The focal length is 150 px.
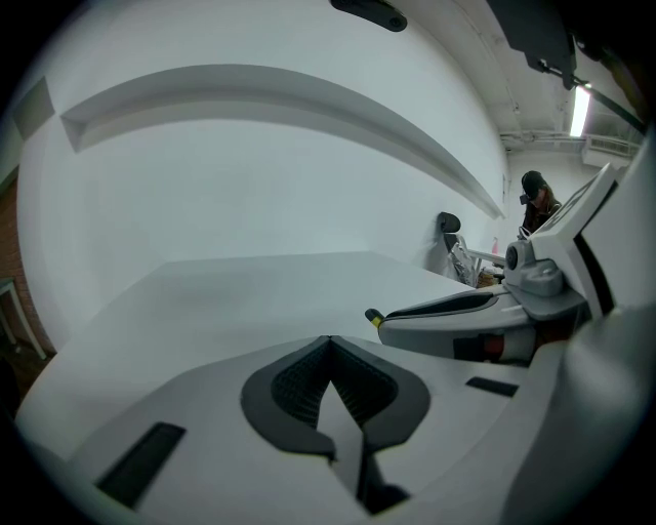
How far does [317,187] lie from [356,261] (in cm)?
35.8

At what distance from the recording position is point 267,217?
1.887 feet

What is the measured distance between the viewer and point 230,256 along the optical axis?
55.8cm

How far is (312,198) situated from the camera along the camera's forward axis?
626 millimetres

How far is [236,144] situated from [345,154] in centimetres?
46.2

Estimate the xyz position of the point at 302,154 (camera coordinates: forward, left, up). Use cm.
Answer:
(55.3, 10.5, 44.1)

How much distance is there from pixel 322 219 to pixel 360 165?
33.0cm

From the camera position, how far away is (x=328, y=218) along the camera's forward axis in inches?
26.90

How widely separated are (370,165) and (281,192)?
0.46 meters

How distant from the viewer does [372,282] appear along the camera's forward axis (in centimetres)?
45.1

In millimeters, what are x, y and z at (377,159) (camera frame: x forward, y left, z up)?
(691, -252, 530)

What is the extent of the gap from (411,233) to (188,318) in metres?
1.12

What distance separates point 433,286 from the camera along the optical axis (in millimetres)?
435

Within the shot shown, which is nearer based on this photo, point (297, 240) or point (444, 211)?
point (297, 240)

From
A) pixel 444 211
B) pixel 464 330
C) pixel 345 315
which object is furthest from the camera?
pixel 444 211

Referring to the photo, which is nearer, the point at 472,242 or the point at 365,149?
the point at 365,149

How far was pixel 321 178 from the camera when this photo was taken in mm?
616

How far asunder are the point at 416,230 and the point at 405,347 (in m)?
1.05

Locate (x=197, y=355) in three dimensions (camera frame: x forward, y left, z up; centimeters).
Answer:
(16.4, 19.0, -13.5)

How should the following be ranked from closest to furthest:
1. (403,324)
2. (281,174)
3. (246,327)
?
1. (403,324)
2. (246,327)
3. (281,174)

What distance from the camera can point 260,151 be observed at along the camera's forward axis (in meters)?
0.49

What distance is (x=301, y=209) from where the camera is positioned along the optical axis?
0.62 m

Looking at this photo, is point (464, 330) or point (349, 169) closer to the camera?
point (464, 330)
